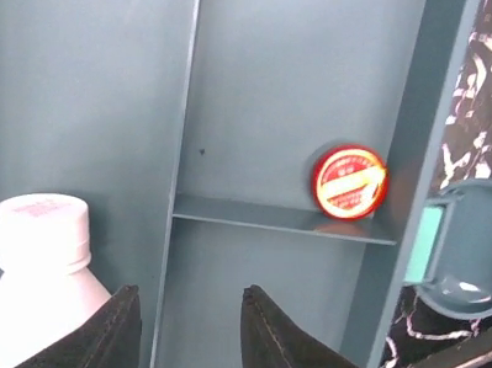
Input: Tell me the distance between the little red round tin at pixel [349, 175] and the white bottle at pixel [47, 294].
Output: 0.107 m.
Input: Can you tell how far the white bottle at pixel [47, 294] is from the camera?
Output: 0.170 m.
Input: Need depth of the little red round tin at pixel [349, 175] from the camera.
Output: 0.181 m.
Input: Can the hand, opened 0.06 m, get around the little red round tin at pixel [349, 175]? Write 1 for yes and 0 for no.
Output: 1
